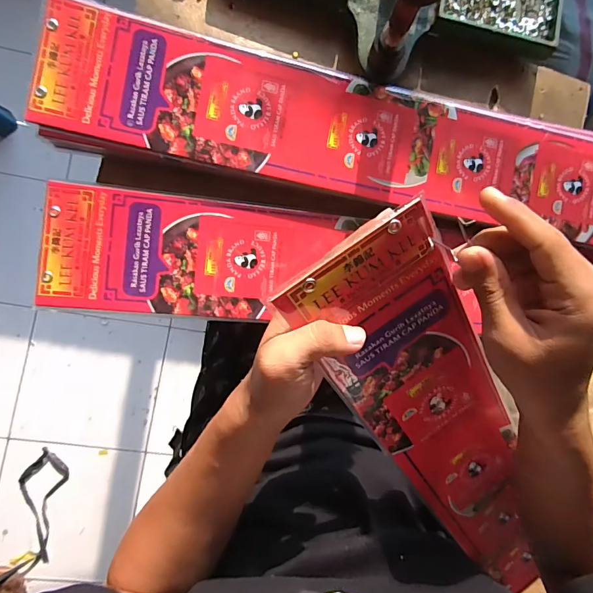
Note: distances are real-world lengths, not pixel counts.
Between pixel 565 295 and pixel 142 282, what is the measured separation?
1.083 ft

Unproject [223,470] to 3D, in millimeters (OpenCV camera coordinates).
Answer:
(-52, 126, 303)

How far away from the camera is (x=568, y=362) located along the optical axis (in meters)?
0.21

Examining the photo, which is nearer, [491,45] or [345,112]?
[345,112]

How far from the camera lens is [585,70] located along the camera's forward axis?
0.90 metres

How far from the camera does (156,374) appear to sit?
1095 millimetres

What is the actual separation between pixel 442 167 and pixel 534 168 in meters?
0.10

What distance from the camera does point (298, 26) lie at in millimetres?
395

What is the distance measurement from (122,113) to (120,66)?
0.135ft

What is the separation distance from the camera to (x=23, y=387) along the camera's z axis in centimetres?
108.5

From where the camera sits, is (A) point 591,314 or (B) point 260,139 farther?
(B) point 260,139

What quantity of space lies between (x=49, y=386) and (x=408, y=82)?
110.9 centimetres

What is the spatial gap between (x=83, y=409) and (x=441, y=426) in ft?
3.31

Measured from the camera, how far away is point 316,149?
14.41 inches

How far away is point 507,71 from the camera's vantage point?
408mm

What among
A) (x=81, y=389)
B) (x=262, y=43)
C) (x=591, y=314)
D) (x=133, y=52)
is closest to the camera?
(x=591, y=314)

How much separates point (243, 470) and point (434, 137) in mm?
341

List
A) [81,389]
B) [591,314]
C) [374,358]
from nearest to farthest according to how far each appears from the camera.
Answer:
1. [591,314]
2. [374,358]
3. [81,389]

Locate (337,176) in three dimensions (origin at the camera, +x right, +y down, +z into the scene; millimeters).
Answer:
(40, -114, 368)

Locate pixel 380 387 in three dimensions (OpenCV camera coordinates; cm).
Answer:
(6.3, 6.7, 29.4)

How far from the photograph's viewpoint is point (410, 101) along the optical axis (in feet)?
1.21

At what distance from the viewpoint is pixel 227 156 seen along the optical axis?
35.7cm

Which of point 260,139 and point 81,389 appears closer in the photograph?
point 260,139
